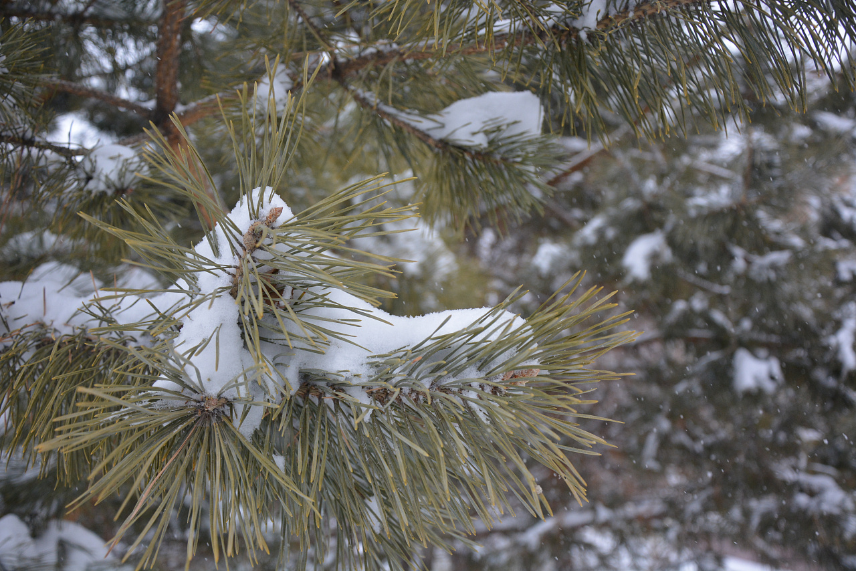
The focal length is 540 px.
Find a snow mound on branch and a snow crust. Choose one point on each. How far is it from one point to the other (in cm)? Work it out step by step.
Snow mound on branch: pixel (219, 308), depth ≈ 22.9 cm
Snow crust: pixel (475, 118), depth ≈ 39.8 cm
Gap in the image plane ≈ 18.2 cm
Depth gap = 39.8 − 22.9 = 16.9 cm
Distance = √(gap in the image plane² + depth gap²) = √(18.2² + 16.9²) = 24.8 cm
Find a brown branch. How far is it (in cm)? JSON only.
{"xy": [418, 131], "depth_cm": 40.5}
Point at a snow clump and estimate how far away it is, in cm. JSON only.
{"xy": [110, 168], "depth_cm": 36.8}
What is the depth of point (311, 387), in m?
0.242
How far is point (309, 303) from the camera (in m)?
0.243
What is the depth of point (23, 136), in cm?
34.6
